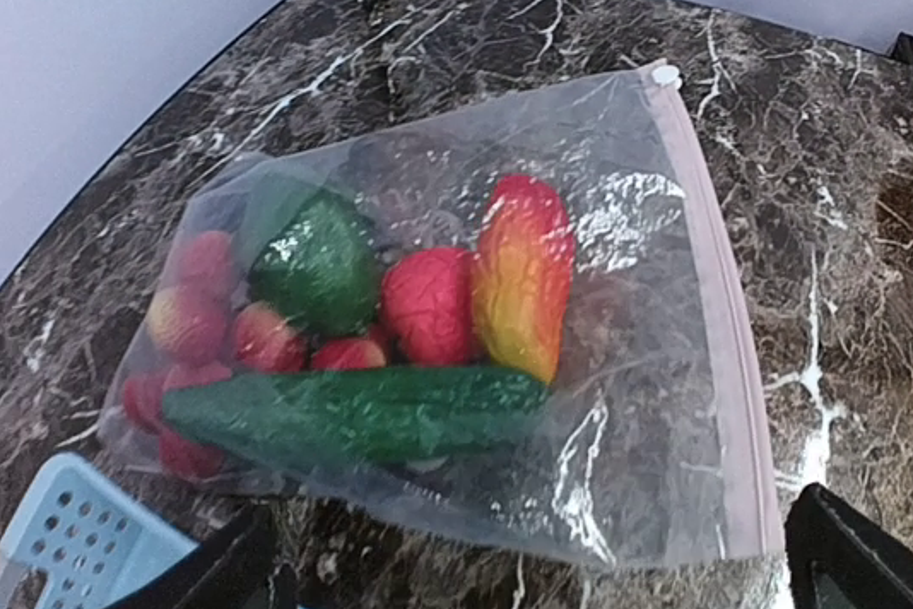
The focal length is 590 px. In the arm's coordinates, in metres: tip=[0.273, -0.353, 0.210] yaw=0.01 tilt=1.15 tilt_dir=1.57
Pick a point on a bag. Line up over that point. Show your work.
Bag: pixel (464, 324)
Going straight down, the gripper lands at: (538, 606)
Gap right in the image ≈ -0.035 m
Gap up in the image ≈ 0.129 m
Image right, in the arm's axes = (cos(yaw), sin(yaw)) = (cos(0.01), sin(0.01)) = (1.000, 0.010)
Image up, in the arm's axes = (-sin(yaw), cos(yaw)) = (-0.010, 1.000)
Move = gap right × image right + gap up × image up = -0.035 × (1.000, 0.010) + 0.129 × (-0.010, 1.000) = (-0.036, 0.129) m
New position = tip + move = (0.273, -0.353) + (-0.036, 0.129) = (0.237, -0.224) m
Distance to move = √((-0.036)² + 0.129²) = 0.134 m
Lined up to begin with (within 0.02 m)? 0.134 ≥ 0.02, so no
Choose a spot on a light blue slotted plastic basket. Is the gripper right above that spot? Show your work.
Light blue slotted plastic basket: pixel (76, 529)
Going straight down, the gripper lands at: (538, 606)
Gap right in the image ≈ -0.228 m
Gap up in the image ≈ -0.001 m
Image right, in the arm's axes = (cos(yaw), sin(yaw)) = (cos(0.01), sin(0.01)) = (1.000, 0.010)
Image up, in the arm's axes = (-sin(yaw), cos(yaw)) = (-0.010, 1.000)
Move = gap right × image right + gap up × image up = -0.228 × (1.000, 0.010) + (-0.001) × (-0.010, 1.000) = (-0.228, -0.003) m
New position = tip + move = (0.273, -0.353) + (-0.228, -0.003) = (0.045, -0.356) m
Distance to move = √((-0.228)² + (-0.003)²) = 0.228 m
Lined up (within 0.02 m)? 0.228 ≥ 0.02, so no
